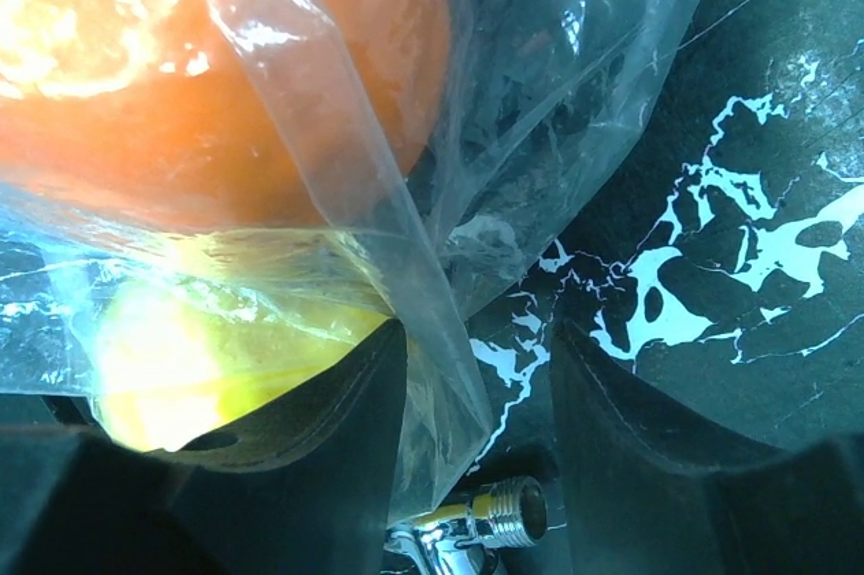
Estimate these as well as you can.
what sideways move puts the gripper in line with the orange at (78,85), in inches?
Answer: 2.1 inches left.
